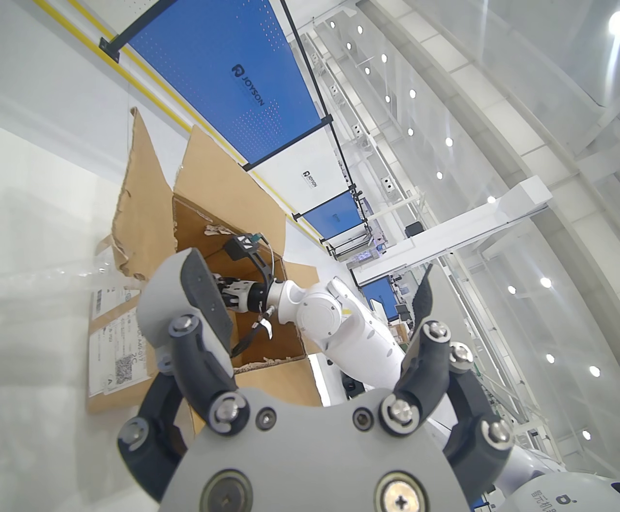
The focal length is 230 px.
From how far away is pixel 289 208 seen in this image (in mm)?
3628

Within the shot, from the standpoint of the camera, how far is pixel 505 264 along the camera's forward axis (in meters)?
6.907

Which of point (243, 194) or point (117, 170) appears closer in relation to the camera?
point (243, 194)

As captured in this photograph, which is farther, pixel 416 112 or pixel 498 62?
pixel 416 112

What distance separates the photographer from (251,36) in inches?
62.61

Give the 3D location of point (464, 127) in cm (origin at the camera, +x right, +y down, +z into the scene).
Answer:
(446.9, -386.8, 671.4)

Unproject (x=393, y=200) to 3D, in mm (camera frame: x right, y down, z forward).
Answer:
(2489, -1799, 7420)

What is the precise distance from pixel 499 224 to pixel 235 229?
24.761ft

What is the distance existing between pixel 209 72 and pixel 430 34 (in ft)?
28.288

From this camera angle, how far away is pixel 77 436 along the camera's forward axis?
0.232m

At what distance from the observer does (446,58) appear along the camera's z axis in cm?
643.2

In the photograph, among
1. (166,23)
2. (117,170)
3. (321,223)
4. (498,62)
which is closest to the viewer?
(117,170)

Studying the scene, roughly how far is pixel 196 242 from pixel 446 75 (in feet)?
29.345

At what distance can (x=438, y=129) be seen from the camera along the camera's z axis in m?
7.113

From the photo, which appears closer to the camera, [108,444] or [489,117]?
[108,444]

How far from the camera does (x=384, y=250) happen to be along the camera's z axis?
21.956 ft

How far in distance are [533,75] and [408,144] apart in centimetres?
365.4

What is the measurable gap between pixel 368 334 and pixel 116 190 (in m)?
0.515

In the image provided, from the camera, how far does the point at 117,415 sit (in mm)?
274

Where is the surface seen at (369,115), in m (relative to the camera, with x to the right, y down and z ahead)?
(1.895, -4.923, 7.994)

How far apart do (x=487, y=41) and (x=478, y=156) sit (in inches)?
118.42

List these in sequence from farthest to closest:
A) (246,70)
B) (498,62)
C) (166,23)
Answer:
(498,62) → (246,70) → (166,23)

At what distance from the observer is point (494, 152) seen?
6.144 meters
